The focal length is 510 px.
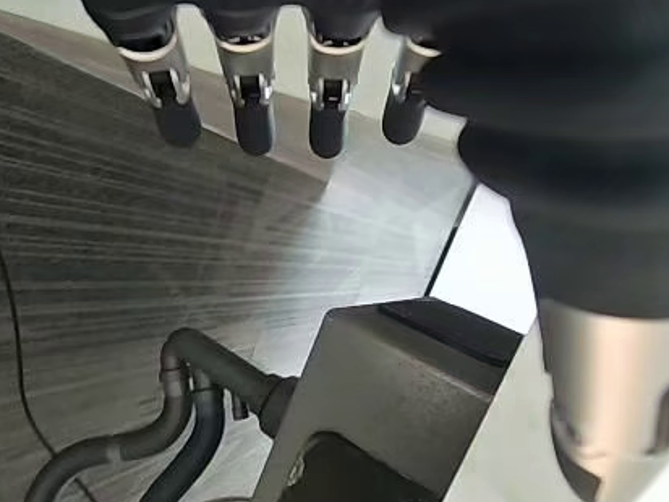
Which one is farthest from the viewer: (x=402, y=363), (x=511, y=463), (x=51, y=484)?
(x=51, y=484)

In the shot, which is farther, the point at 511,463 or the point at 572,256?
the point at 511,463

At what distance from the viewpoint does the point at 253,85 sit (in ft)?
0.563

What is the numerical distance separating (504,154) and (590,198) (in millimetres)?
12

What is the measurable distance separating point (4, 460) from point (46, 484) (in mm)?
288

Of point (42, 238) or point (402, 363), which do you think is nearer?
point (402, 363)

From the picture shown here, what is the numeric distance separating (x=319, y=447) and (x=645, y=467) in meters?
0.343

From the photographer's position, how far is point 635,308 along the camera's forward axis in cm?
6.3

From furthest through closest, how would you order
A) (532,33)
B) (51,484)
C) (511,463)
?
(51,484), (511,463), (532,33)

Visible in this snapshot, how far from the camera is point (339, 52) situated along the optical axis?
13.4cm

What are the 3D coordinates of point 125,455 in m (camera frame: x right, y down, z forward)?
(-0.293, 0.287, 0.702)

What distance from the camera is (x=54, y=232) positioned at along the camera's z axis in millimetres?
811

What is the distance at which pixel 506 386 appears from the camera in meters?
0.245

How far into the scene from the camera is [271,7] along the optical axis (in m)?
0.084

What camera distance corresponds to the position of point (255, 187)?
118.6 centimetres

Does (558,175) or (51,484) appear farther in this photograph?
(51,484)

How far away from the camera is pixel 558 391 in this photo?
8.0 centimetres

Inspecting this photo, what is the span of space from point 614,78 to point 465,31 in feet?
0.057

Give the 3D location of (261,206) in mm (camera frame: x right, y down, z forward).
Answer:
(-179, -110, 1239)

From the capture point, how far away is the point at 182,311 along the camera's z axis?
1145mm

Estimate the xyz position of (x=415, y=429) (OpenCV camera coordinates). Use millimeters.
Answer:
(58, 128, 358)

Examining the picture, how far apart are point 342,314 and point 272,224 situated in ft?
2.984

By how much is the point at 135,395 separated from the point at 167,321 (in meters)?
0.185
